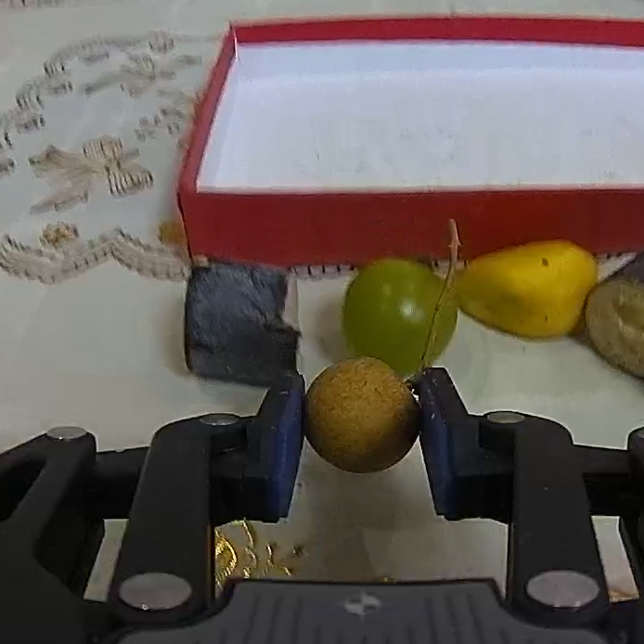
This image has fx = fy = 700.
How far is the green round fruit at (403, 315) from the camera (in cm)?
21.1
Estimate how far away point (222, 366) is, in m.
0.195
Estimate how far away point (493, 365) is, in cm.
21.4
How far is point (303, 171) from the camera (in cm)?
31.0
